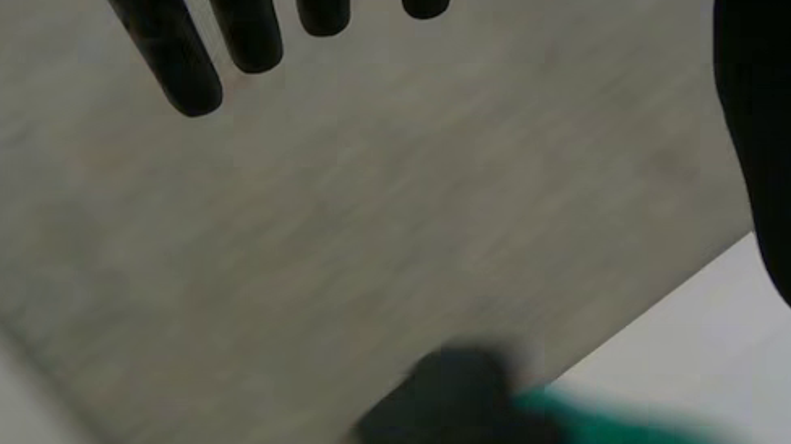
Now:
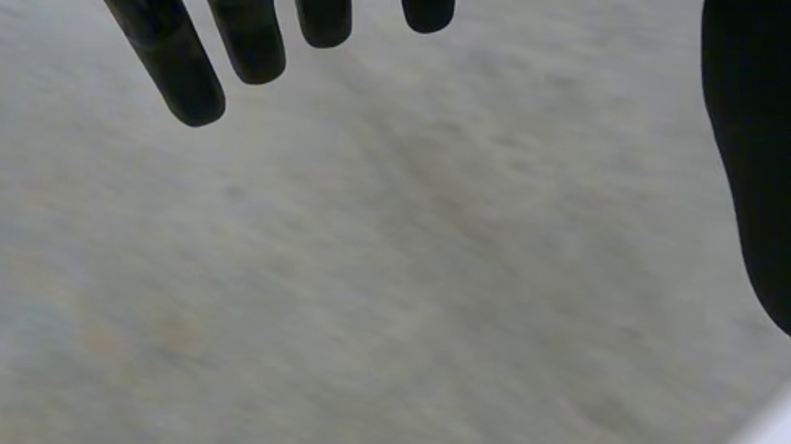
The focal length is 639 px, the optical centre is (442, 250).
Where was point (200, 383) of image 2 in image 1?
[285, 103]
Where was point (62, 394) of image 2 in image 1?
[154, 111]
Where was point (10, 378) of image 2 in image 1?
[102, 93]
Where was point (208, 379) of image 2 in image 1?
[293, 100]
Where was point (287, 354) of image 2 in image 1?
[370, 76]
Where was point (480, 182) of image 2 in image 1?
out of view
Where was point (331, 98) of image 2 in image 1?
out of view
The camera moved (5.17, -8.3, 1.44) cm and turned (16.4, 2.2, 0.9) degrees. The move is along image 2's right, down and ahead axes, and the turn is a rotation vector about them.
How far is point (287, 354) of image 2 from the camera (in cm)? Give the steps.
In image 1: (370, 76)
Lens distortion: small
Without the rotation = (370, 76) rotated by (-16.4, -2.2, -0.9) degrees = (347, 264)
Parallax in y = 264 - 354 = -90 px
Pixels from centre = 264 - 250 = 14 px
Depth = (focal length * move down - pixels from centre * move ahead) / parallax = (639 * (-8.3) - 14 * 1.44) / (-90) = (-5303.7 - 20.16) / (-90) = -5323.86 / (-90) = 59.2 cm
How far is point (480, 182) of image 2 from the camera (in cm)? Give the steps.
In image 1: out of view, so can't triangulate
Depth by eye ~ 63.9 cm
